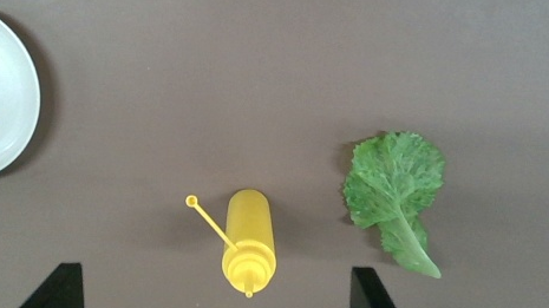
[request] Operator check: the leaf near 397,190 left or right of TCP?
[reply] Right
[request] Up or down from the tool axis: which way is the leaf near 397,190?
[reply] Down
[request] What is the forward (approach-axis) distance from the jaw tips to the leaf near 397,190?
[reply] Around 13.4 inches
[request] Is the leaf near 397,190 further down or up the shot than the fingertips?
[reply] Up
